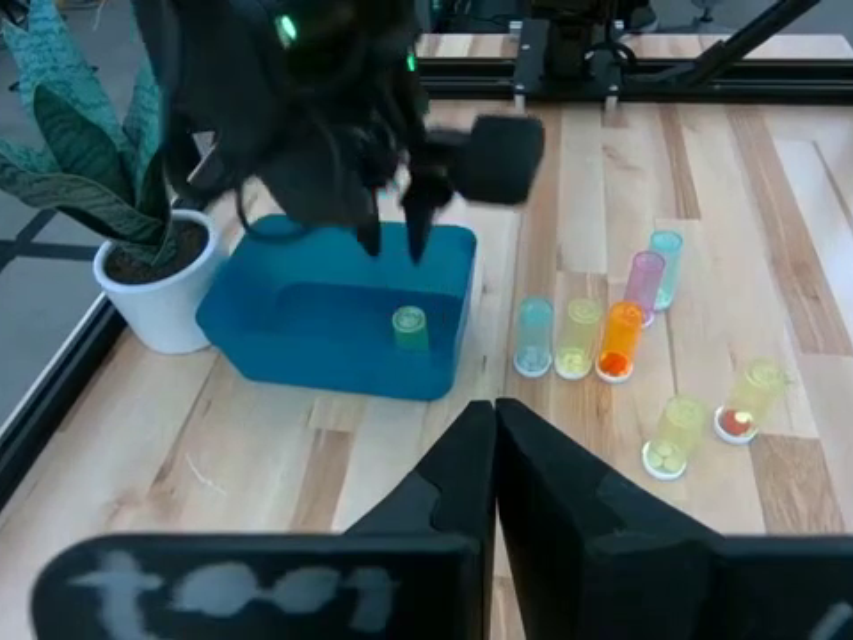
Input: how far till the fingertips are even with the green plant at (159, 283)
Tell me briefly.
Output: Approximately 30.2 centimetres.
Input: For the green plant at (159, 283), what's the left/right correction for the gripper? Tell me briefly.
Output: 21.9 centimetres to the left, roughly.
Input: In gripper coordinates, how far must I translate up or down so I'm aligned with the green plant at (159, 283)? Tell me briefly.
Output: The gripper should go 5.8 centimetres down.
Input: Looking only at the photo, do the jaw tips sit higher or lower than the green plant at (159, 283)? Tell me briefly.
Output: The jaw tips are lower in the photo.
